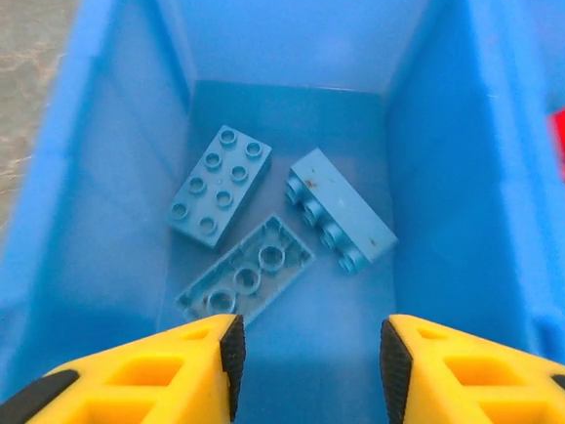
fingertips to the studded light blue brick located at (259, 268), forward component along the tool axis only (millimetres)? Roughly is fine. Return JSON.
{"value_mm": 84}

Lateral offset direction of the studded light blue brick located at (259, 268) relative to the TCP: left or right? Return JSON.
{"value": "left"}

